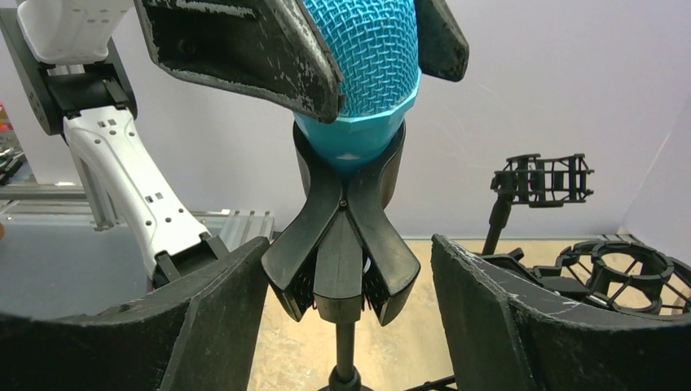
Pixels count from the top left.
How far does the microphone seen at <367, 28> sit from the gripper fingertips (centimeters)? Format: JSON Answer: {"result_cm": 9.0}
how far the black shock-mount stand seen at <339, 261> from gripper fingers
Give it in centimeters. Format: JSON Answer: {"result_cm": 3.8}
